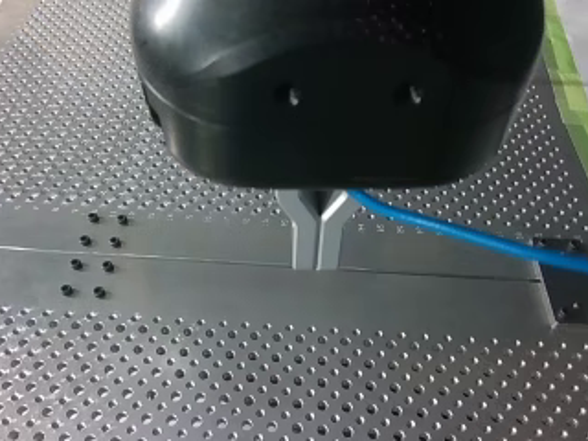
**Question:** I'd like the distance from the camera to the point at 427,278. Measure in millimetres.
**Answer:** 541 mm

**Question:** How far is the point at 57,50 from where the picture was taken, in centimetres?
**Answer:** 76.7 cm

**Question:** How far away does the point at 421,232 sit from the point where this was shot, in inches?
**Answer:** 22.8 in

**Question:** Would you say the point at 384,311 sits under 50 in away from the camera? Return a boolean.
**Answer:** True

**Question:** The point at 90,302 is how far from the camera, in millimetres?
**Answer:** 506 mm

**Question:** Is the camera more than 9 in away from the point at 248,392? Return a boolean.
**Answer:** True

